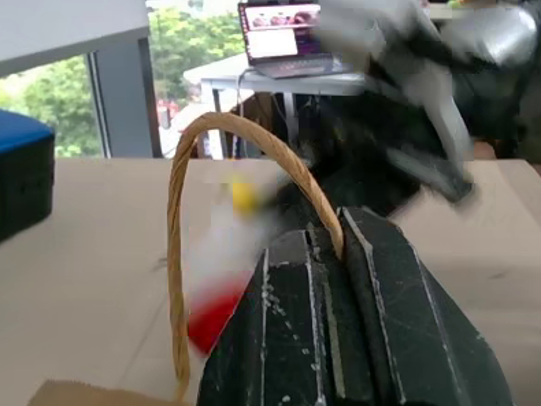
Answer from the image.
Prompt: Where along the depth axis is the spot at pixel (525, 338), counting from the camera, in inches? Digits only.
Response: 14.6

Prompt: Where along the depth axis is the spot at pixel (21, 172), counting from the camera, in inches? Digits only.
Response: 20.6

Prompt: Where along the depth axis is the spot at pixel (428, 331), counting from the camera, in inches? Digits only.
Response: 2.4

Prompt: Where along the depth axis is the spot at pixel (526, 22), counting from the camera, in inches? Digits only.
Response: 11.4

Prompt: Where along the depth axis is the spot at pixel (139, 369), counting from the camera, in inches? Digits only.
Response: 14.0

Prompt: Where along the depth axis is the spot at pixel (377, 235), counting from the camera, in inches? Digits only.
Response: 3.1

